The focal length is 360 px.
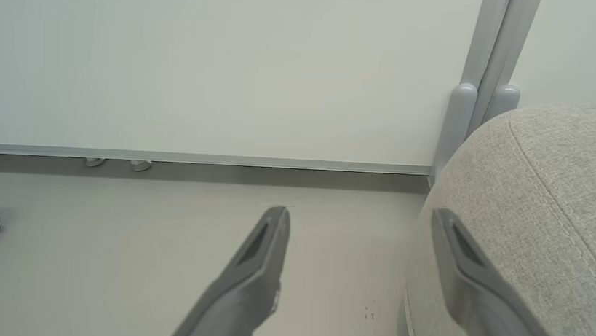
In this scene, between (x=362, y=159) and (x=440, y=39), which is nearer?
(x=440, y=39)

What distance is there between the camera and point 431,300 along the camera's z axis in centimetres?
27.9

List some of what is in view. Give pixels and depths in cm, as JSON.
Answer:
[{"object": "pale wall", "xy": [173, 36], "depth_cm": 56.7}]

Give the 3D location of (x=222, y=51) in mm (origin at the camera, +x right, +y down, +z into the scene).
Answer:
(-108, -170, 569)

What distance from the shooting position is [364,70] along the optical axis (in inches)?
21.93

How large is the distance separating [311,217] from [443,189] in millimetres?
371

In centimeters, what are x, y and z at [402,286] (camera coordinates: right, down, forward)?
(16.4, 18.4, 52.8)

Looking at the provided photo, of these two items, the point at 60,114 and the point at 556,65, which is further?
the point at 60,114

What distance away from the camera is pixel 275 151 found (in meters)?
0.66

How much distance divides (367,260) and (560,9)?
1.517 ft

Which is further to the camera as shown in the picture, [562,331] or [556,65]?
[556,65]

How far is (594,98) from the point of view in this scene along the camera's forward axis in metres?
0.53

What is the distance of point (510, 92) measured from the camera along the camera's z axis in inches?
21.10

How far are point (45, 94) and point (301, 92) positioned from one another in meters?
0.42

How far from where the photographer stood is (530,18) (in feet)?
1.59

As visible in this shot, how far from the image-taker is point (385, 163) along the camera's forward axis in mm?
645

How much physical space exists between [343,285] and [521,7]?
0.47 m

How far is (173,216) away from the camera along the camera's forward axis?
674mm
